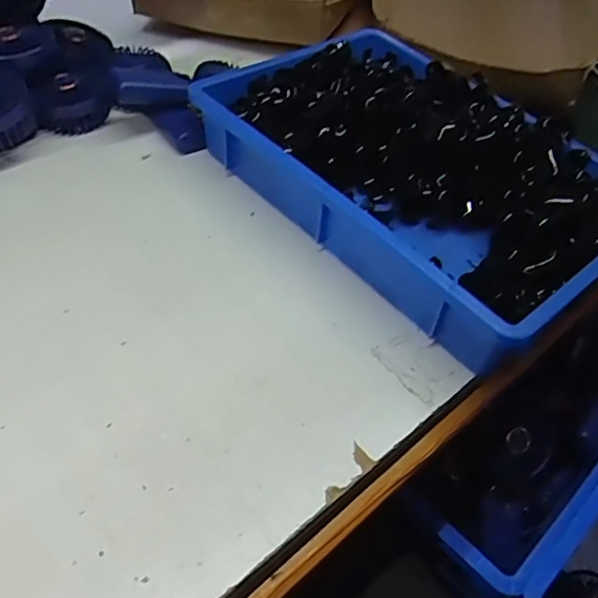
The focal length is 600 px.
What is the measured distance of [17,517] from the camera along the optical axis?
0.403m

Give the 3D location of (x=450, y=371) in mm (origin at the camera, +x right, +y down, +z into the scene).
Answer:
(131, 63, 509)

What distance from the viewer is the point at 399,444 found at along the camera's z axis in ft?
1.513

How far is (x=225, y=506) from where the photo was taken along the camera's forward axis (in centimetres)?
41.7

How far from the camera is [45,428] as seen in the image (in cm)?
44.7

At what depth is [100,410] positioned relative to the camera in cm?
45.8

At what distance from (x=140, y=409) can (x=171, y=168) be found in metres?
0.307

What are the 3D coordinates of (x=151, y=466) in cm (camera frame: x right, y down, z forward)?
(-10.5, 12.0, 43.2)

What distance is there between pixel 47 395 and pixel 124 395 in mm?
56

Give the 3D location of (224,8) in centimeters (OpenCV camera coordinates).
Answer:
(-10.5, -41.1, 85.6)

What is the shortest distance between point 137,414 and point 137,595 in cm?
13.1

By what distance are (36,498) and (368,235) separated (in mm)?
325

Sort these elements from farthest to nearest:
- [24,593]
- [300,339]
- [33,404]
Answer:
[300,339], [33,404], [24,593]

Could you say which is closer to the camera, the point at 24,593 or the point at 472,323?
the point at 24,593

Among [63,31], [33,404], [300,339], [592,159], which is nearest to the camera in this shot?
[33,404]

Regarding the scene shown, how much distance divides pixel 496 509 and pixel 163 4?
0.809 metres

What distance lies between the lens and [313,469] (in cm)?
43.8

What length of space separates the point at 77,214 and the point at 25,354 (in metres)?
0.182

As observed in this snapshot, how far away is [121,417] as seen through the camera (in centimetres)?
45.6

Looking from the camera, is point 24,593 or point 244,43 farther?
point 244,43

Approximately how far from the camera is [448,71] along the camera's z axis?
0.669m

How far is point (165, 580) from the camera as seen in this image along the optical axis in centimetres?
38.0

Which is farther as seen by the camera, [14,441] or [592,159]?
[592,159]
